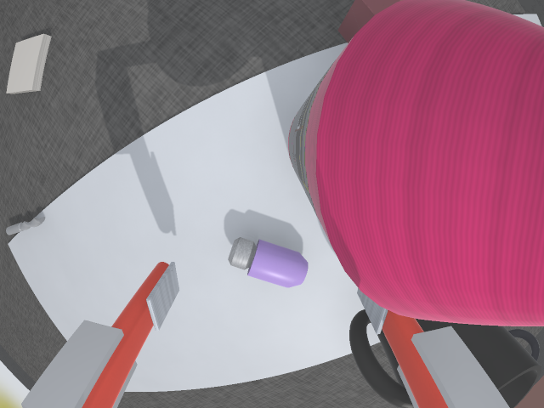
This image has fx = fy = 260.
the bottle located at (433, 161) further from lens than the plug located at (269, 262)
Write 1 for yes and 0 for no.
0
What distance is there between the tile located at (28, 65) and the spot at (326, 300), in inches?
12.3 in
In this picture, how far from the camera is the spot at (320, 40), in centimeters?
13.2 cm
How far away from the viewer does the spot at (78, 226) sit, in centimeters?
16.5 cm
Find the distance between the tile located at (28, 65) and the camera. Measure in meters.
0.123 m
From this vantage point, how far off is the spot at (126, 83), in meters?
0.140 m
